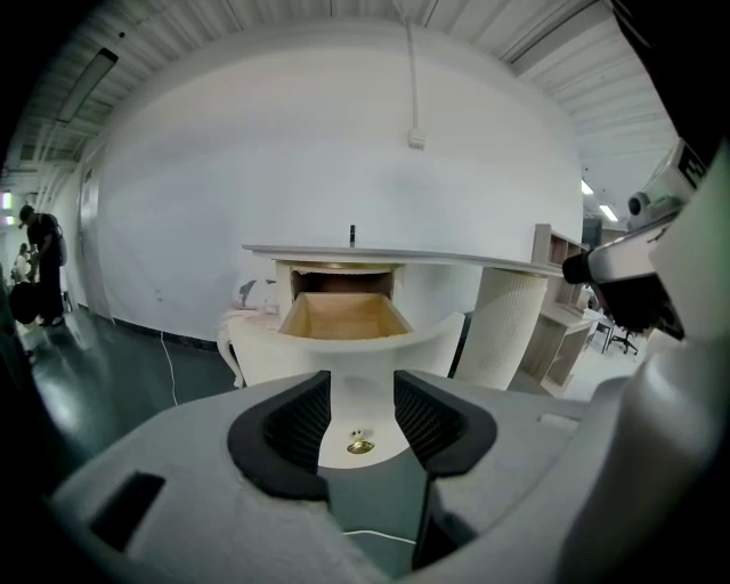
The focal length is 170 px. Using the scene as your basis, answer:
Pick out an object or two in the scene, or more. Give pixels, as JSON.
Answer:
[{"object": "small brass knob", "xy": [362, 446]}]

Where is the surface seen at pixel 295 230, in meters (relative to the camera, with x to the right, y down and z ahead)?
(-0.366, -0.308, 0.826)

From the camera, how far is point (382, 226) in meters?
0.866

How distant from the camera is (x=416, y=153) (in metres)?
0.772

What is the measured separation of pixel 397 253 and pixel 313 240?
26.00 inches

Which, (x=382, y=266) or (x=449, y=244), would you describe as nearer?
(x=382, y=266)

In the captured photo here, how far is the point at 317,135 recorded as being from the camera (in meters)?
0.697

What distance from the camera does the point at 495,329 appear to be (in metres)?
0.629

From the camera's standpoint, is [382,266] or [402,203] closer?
[382,266]

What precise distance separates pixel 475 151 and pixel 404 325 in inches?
47.30

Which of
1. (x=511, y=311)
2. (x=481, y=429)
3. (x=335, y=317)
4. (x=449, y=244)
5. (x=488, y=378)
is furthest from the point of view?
(x=449, y=244)

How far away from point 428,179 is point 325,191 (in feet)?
1.818

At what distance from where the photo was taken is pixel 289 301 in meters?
0.412

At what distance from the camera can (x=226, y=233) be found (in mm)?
780

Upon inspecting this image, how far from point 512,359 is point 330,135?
1.406 m

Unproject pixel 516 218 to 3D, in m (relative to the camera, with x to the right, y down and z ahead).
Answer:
(1.043, -0.506, 0.931)

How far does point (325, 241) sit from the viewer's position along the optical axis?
857 mm

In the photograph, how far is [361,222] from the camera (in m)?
0.851
